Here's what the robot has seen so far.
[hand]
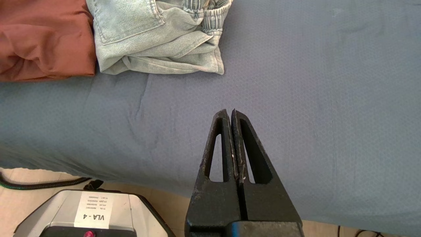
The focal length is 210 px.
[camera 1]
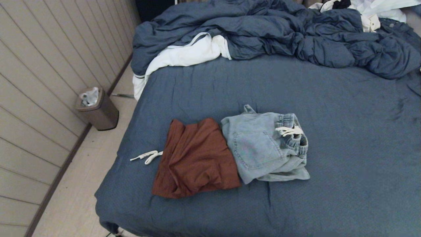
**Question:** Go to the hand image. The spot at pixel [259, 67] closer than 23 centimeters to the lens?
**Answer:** No.

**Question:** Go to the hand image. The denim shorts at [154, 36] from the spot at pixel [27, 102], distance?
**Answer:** 34.3 centimeters.

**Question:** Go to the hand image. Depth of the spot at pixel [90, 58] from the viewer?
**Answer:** 47.3 centimeters.

